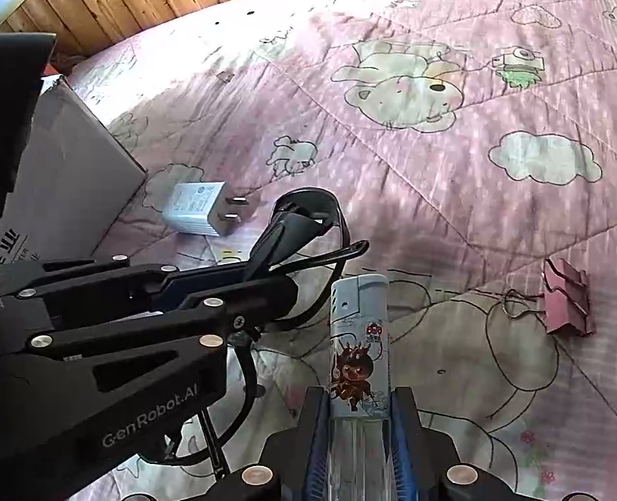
Between the spot at column 102, row 126 and the spot at column 549, row 137, the one that comes first in depth is the spot at column 549, row 137.
distance from the spot at column 549, row 137 to the spot at column 443, row 284 is roughly 12.2 cm
In this image, the depth of the spot at column 405, row 433 is roughly 8.6 cm.
Looking through the camera, the spot at column 443, row 284 is about 18.3 cm away.
Measured in 3D, the distance from the spot at column 612, row 481 to the spot at column 547, row 275 is 10.0 cm.
The picture puts the spot at column 137, row 182 at a depth of 31.1 cm.
